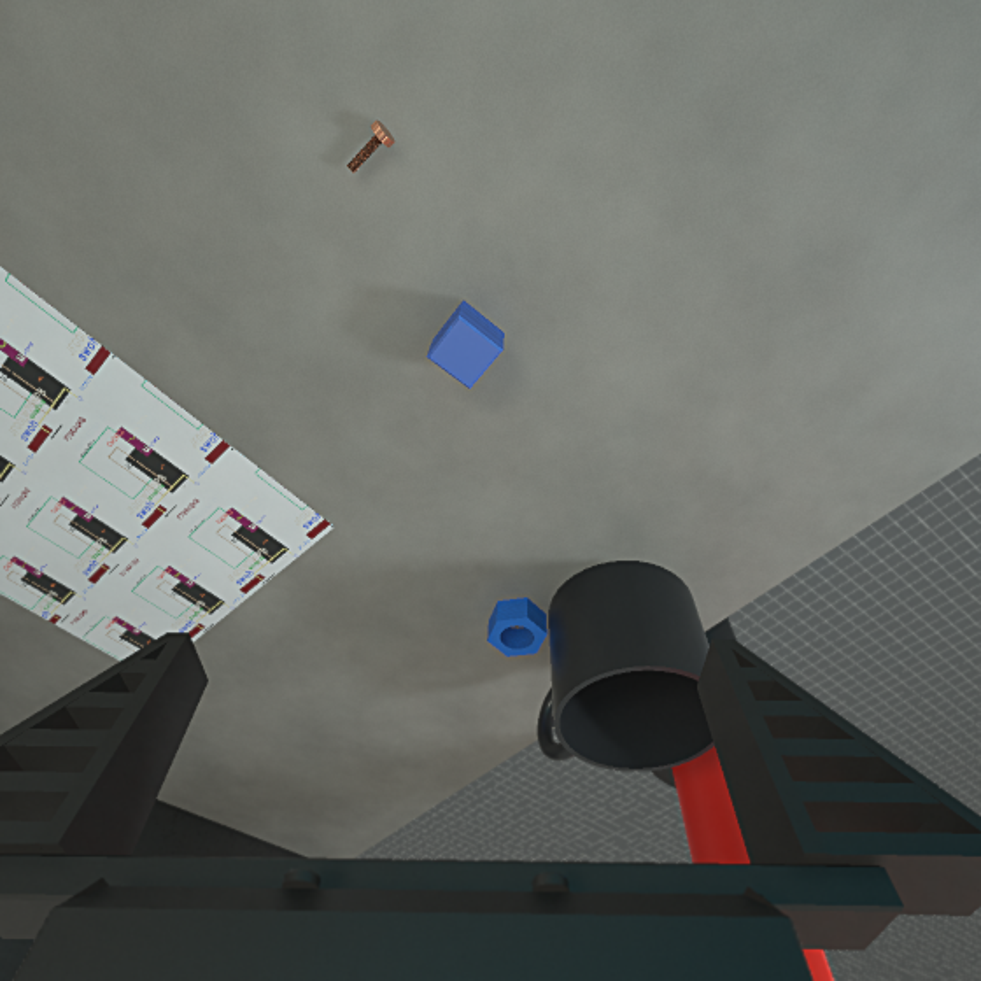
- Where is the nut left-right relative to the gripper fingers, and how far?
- Right 24 millimeters
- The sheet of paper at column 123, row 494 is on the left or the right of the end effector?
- Left
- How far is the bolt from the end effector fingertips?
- 197 millimeters
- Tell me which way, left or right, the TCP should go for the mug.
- Right
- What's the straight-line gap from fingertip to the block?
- 156 millimeters
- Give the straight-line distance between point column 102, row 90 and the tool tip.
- 253 millimeters
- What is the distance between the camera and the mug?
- 296 millimeters
